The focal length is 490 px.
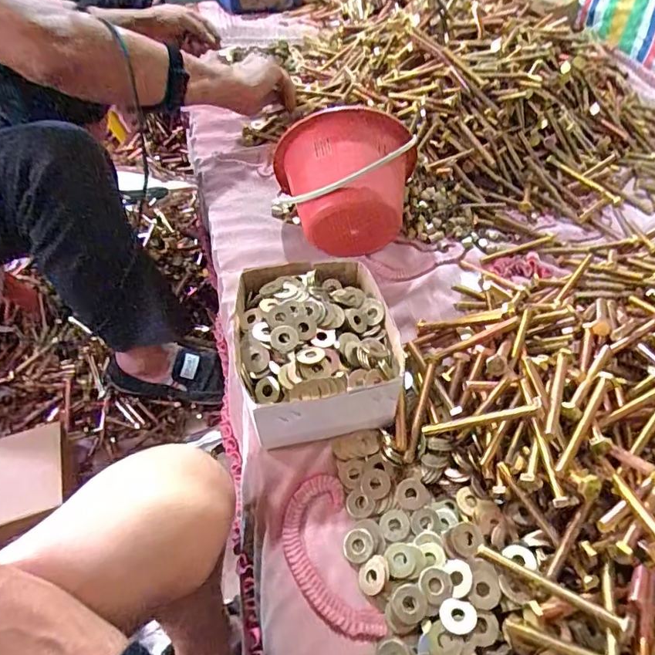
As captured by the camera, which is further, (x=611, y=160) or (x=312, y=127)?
(x=611, y=160)

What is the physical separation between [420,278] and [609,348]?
0.229 m

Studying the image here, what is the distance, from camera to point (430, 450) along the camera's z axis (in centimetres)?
42.7

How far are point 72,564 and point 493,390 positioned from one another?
1.138 ft

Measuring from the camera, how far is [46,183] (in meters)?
0.636

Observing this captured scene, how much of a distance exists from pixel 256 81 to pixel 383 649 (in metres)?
0.730

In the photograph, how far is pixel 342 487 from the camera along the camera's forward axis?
432 mm

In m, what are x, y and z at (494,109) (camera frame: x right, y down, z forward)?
(0.257, -0.333, 0.734)

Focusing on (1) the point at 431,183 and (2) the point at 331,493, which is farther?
(1) the point at 431,183

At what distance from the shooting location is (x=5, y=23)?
1.713 feet

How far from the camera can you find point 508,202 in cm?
70.7

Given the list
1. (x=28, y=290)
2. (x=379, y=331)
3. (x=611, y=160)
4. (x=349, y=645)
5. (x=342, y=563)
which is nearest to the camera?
(x=349, y=645)

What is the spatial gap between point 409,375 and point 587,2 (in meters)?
1.282

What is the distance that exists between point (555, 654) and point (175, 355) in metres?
0.759

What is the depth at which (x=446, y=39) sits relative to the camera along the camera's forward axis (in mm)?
812

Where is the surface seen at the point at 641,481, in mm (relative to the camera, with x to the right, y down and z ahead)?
(250, 122, 380)

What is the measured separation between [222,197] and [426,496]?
49.8cm

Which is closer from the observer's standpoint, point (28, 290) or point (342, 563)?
point (342, 563)

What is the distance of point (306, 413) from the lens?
41.4 centimetres

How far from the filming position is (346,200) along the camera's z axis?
21.21 inches

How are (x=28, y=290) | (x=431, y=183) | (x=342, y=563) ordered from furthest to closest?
1. (x=28, y=290)
2. (x=431, y=183)
3. (x=342, y=563)

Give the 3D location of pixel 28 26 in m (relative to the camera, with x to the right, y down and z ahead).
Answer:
(-0.305, -0.308, 0.517)

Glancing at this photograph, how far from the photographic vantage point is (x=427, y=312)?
56.4cm
